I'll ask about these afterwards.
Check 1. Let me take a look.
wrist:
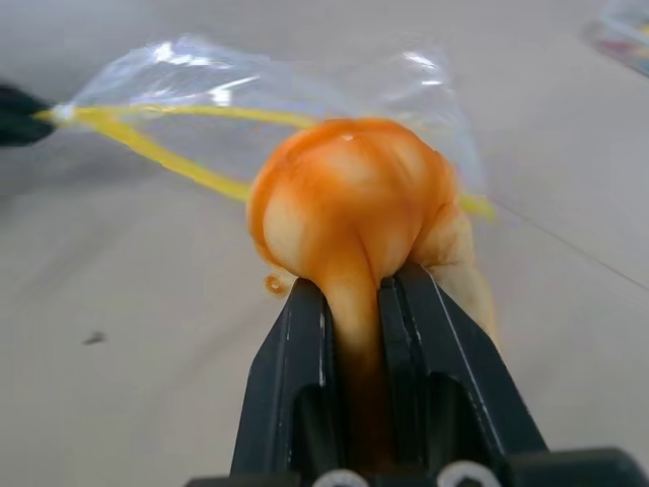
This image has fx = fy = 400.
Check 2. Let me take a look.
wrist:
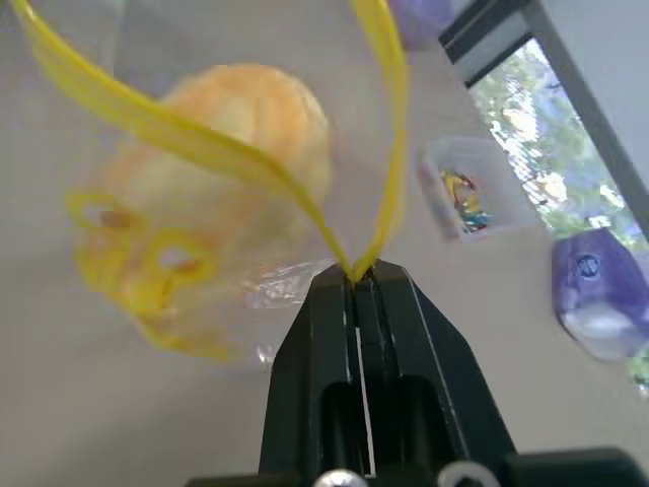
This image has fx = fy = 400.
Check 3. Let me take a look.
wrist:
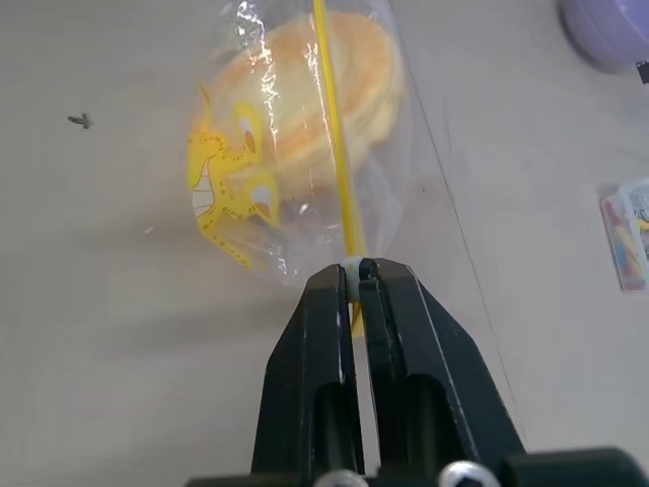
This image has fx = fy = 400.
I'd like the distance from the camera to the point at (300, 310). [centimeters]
7.8
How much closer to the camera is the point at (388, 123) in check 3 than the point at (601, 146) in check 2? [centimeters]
40.6
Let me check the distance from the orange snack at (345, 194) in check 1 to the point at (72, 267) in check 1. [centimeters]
18.6
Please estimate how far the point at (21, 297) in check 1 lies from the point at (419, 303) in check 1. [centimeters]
20.6
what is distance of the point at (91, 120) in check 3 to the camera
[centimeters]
16.8
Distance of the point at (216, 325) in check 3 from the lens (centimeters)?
17.1
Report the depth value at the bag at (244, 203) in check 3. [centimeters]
14.9
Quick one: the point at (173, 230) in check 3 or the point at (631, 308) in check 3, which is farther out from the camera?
point at (631, 308) in check 3
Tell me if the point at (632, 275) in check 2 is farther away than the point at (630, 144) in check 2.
nope
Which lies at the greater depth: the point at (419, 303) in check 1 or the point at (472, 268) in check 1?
point at (472, 268) in check 1
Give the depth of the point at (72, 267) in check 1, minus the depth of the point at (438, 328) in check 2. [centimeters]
13.2
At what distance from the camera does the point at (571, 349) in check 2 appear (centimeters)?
42.6
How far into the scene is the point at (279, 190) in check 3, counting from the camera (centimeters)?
15.0
